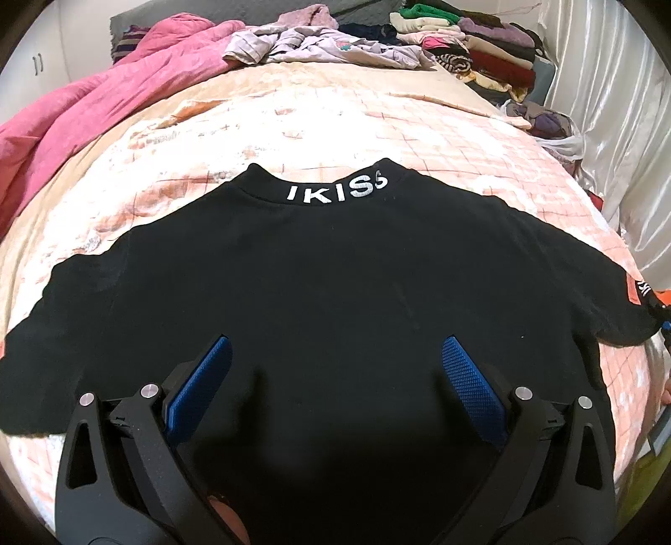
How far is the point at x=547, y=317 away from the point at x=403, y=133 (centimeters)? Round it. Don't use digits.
thirty centimetres

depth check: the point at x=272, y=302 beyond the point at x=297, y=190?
no

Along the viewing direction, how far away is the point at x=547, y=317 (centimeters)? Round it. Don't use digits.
sixteen centimetres

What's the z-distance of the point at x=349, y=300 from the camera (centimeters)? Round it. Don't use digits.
sixteen centimetres

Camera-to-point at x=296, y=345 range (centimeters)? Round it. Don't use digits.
fourteen centimetres

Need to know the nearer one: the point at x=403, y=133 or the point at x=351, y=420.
the point at x=351, y=420

